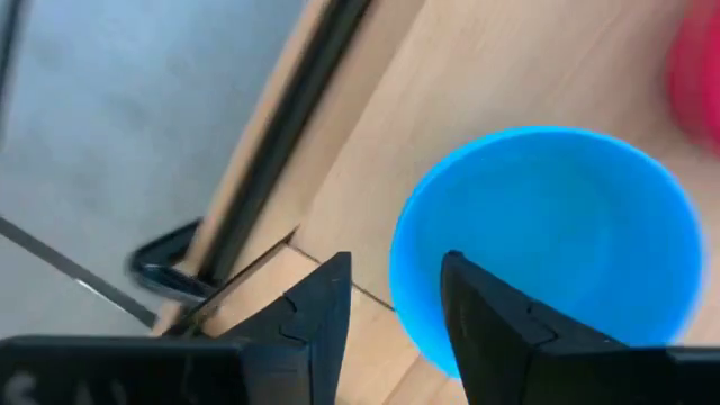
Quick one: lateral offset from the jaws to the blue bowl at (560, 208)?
Roughly 8.1 cm right.

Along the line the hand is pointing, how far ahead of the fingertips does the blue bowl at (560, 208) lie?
6.2 cm from the fingertips.

